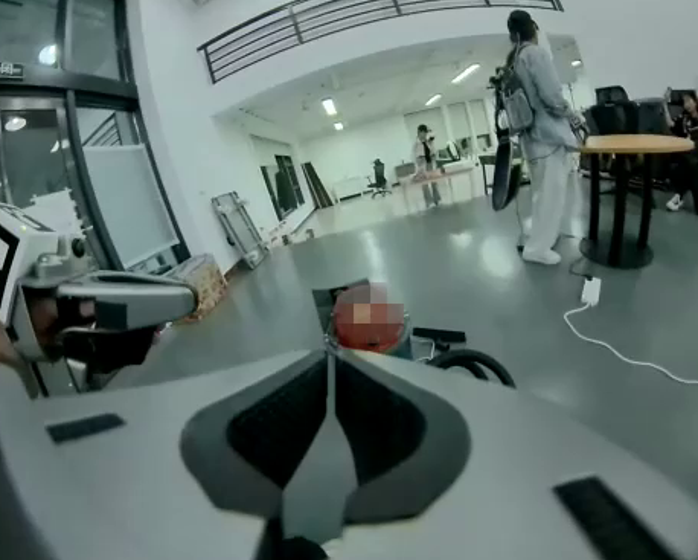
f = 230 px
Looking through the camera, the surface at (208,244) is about 2.52 metres away.
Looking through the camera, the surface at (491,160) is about 3.07 metres away.
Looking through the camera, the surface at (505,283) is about 1.38 metres away.
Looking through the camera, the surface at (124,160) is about 1.58 metres away.
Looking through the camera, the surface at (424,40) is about 2.11 metres away.
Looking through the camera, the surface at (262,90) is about 2.49 metres away.
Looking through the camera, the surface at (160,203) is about 2.12 metres away.
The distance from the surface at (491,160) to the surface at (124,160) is 4.99 metres.
